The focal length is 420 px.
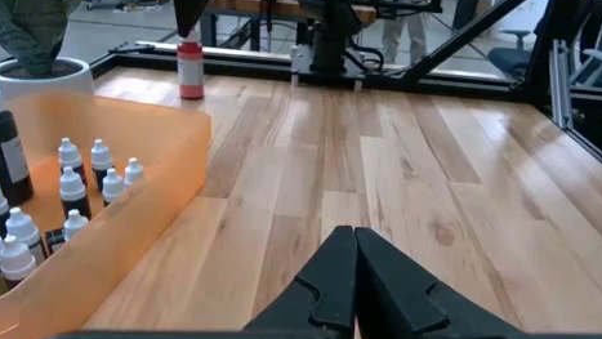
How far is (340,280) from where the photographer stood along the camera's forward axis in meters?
0.074

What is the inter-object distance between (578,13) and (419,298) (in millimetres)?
801

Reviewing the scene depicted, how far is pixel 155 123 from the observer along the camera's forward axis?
398mm

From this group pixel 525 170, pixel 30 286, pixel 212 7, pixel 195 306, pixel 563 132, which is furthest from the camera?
pixel 212 7

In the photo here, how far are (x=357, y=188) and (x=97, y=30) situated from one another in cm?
462.3

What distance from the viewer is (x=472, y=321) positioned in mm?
59

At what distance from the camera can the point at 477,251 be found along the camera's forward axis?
1.107 ft

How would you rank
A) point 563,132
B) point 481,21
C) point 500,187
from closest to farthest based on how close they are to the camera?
point 500,187
point 563,132
point 481,21

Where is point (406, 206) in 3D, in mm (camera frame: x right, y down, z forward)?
(101, 36, 393)

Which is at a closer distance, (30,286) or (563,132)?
(30,286)

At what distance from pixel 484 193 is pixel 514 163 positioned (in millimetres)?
116

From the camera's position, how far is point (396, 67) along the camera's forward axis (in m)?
0.765

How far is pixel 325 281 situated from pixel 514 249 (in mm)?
325

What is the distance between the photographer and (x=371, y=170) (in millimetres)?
455

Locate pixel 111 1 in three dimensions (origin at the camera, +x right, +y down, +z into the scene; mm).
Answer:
(-2293, -2030, 5179)

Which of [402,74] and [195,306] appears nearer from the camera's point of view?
[195,306]

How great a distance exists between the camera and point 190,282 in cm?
29.5

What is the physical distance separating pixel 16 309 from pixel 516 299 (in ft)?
1.010

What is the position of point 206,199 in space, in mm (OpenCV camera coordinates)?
(-87, 28, 390)

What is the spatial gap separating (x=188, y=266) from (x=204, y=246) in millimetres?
24

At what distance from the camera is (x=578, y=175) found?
1.584ft

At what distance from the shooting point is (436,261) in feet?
1.077
